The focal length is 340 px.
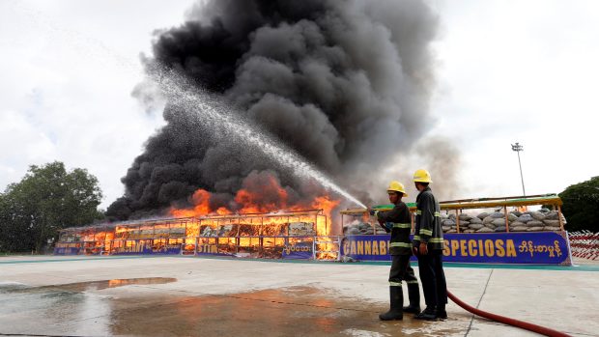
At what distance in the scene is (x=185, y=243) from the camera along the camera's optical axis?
69.9 feet

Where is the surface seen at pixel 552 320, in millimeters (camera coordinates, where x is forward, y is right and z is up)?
(3232, 2393, -1437)

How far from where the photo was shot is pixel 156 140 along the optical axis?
5191 centimetres

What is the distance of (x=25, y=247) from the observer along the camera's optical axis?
1661 inches

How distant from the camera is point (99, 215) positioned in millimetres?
47312

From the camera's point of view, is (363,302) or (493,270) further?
(493,270)

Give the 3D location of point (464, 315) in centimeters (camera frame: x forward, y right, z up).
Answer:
(364, 176, -157)

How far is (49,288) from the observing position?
6.03 m

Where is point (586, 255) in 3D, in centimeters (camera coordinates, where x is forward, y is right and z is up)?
(1552, 1307, -395)

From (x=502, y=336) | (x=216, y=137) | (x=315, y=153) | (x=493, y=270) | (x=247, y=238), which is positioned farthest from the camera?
(x=216, y=137)

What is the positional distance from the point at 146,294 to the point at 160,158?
48.0 metres

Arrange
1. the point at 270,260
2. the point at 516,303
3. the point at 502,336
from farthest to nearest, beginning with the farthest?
the point at 270,260 > the point at 516,303 > the point at 502,336

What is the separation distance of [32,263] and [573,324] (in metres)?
18.0

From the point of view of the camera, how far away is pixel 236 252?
723 inches

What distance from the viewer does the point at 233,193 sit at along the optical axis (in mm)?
37188

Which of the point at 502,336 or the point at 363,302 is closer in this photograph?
the point at 502,336

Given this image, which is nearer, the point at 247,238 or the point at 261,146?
the point at 247,238

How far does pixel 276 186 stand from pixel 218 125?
22930 millimetres

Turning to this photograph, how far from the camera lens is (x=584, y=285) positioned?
18.5 ft

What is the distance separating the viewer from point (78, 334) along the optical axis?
9.55ft

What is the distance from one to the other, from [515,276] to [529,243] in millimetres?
3991

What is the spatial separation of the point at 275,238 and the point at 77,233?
77.9ft

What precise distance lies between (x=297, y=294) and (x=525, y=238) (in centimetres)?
878
